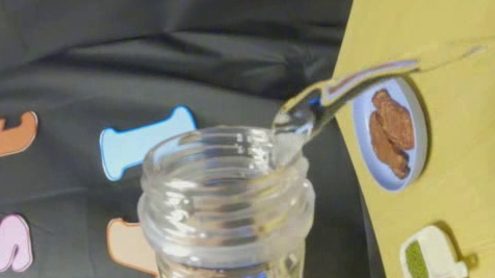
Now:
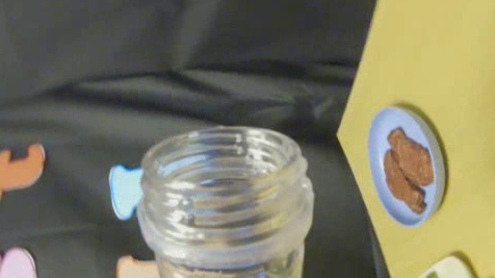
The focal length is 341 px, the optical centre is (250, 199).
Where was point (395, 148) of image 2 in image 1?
[379, 110]
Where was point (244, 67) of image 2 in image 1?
[235, 29]
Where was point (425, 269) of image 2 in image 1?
[408, 236]
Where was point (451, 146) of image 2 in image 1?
[433, 112]
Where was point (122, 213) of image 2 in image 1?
[112, 175]
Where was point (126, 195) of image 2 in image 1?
[116, 156]
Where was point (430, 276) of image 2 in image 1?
[412, 244]
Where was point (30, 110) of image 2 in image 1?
[23, 79]
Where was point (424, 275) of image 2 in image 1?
[407, 243]
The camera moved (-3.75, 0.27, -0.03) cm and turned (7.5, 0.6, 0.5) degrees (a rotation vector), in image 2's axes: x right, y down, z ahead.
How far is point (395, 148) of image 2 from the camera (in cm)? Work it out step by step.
Same point in image 1: (379, 110)
Lens distortion: too large to triangulate
Estimated depth ≈ 50.3 cm
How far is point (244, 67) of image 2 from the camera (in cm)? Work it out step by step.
Same point in image 1: (235, 29)
Lens distortion: too large to triangulate
Estimated depth ≈ 89.9 cm
